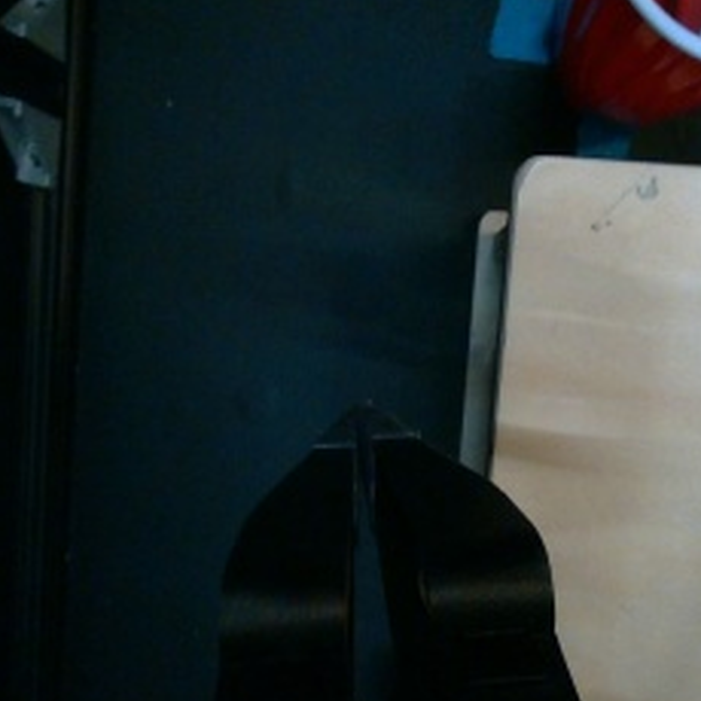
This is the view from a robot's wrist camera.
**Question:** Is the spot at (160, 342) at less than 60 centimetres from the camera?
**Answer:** yes

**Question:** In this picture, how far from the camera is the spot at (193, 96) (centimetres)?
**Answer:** ~25.0 centimetres

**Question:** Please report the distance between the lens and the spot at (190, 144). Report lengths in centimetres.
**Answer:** ~25.3 centimetres

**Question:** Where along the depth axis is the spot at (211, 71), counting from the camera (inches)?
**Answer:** ~9.8 inches

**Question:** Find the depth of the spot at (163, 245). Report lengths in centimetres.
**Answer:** ~25.8 centimetres

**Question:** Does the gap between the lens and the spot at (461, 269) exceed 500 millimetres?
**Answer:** no

